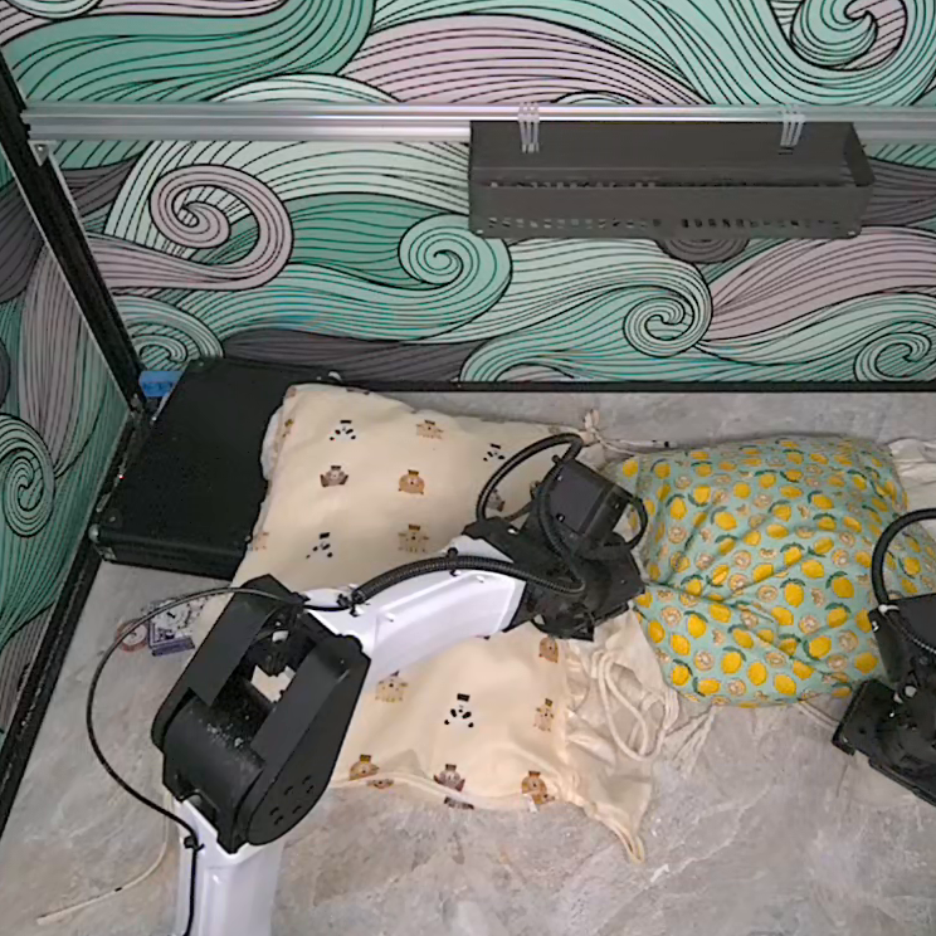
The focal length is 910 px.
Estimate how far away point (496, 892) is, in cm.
82.7
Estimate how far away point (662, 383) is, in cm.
128.1
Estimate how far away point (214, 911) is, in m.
0.572
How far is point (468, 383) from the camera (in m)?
1.279
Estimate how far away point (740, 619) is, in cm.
88.6
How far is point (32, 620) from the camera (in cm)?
103.7
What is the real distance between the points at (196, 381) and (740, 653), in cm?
74.7
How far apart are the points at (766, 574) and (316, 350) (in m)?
0.673
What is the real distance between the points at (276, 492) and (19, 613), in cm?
32.7
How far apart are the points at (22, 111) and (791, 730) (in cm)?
102.3
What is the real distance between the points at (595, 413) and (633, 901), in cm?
58.7
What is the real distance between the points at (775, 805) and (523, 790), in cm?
24.2
